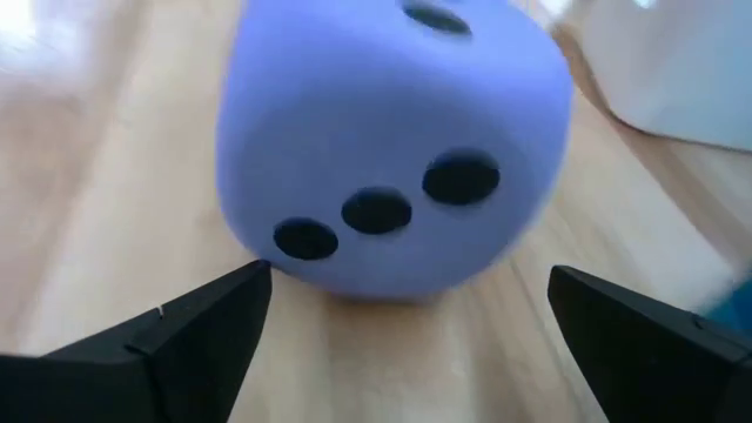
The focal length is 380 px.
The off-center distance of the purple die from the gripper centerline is 0.007 meters left.
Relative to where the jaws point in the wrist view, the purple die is 0.048 meters up.
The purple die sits 0.077 meters from the camera.
